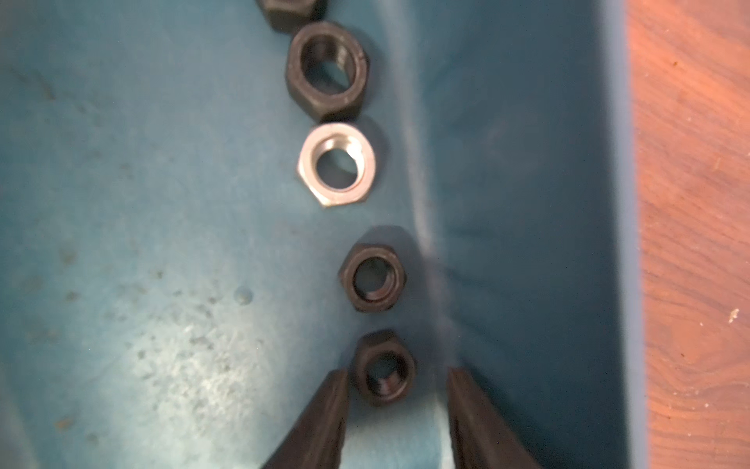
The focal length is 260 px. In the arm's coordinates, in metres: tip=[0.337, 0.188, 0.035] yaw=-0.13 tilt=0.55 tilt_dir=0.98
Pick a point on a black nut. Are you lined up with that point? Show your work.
Black nut: pixel (321, 43)
Spot straight below the gripper: (402, 388)
Gap right in the image ~ -0.030 m
Gap up in the image ~ 0.110 m
Image right, in the arm's axes = (cos(yaw), sin(yaw)) = (cos(-0.13), sin(-0.13)) = (0.992, -0.130)
Image up, in the arm's axes = (-sin(yaw), cos(yaw)) = (0.130, 0.992)
Move = gap right * image right + gap up * image up = -0.030 * (0.992, -0.130) + 0.110 * (0.130, 0.992) = (-0.015, 0.113) m
Goal = tip + move = (0.337, 0.188) + (-0.015, 0.113) = (0.322, 0.301) m
Length of the move = sqrt((-0.015)**2 + 0.113**2) = 0.114 m
Lined up (within 0.02 m)? 0.114 >= 0.02, so no
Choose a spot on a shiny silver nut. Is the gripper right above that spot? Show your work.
Shiny silver nut: pixel (329, 137)
Spot straight below the gripper: (402, 388)
Gap right in the image ~ -0.027 m
Gap up in the image ~ 0.081 m
Image right, in the arm's axes = (cos(yaw), sin(yaw)) = (cos(-0.13), sin(-0.13)) = (0.992, -0.130)
Image up, in the arm's axes = (-sin(yaw), cos(yaw)) = (0.130, 0.992)
Move = gap right * image right + gap up * image up = -0.027 * (0.992, -0.130) + 0.081 * (0.130, 0.992) = (-0.016, 0.084) m
Goal = tip + move = (0.337, 0.188) + (-0.016, 0.084) = (0.321, 0.272) m
Length of the move = sqrt((-0.016)**2 + 0.084**2) = 0.086 m
Lined up (within 0.02 m)? 0.086 >= 0.02, so no
